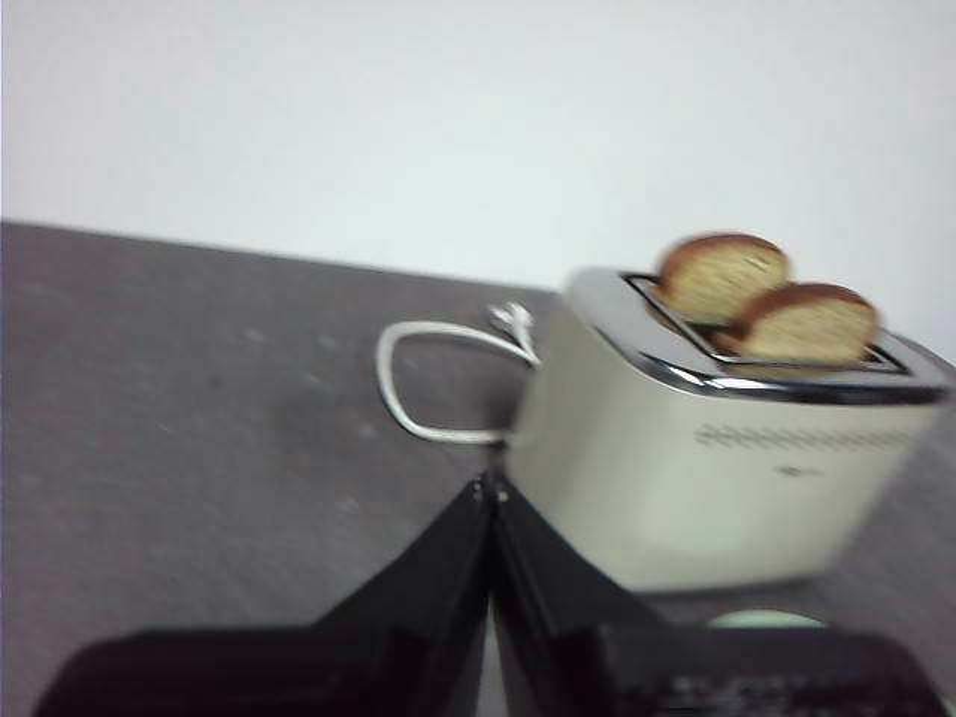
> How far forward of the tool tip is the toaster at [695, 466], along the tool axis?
8.6 inches.
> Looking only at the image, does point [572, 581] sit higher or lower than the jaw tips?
Lower.
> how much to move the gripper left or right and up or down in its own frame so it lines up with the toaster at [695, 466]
4.5 inches right; 4.6 inches down.
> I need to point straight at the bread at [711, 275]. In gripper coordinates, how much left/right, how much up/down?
5.7 inches right; 1.3 inches down.
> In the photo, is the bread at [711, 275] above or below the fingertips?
Above.
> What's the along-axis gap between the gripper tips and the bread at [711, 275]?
12.6 inches.
